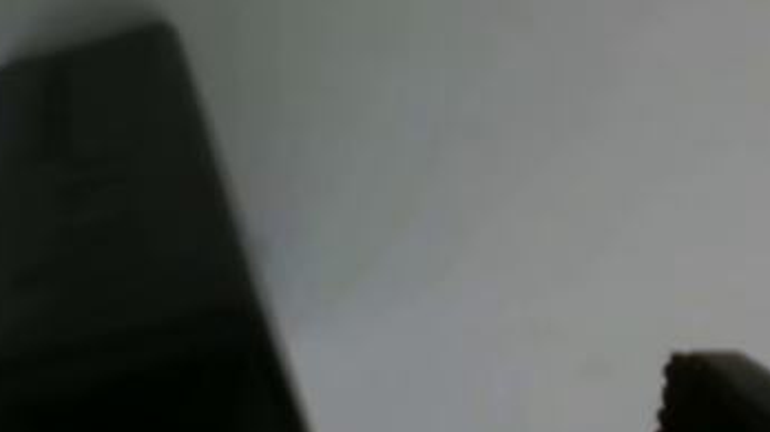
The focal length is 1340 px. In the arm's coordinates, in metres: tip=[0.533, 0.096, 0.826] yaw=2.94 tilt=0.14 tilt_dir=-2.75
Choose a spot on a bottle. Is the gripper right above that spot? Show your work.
Bottle: pixel (102, 315)
Going straight down, the gripper lands at: (226, 402)
Offset right in the picture ~ -0.011 m
Offset up in the picture ~ 0.005 m
Picture right, in the arm's axes = (cos(yaw), sin(yaw)) = (cos(2.94), sin(2.94)) = (-0.980, 0.200)
Picture up, in the arm's axes = (-sin(yaw), cos(yaw)) = (-0.200, -0.980)
Move = offset right * picture right + offset up * picture up = -0.011 * (-0.980, 0.200) + 0.005 * (-0.200, -0.980) = (0.010, -0.007) m
Target = tip + move = (0.533, 0.096) + (0.010, -0.007) = (0.543, 0.089) m
Length of the move = sqrt(0.010**2 + (-0.007)**2) = 0.012 m
Lined up (within 0.02 m)? 0.012 < 0.02, so yes
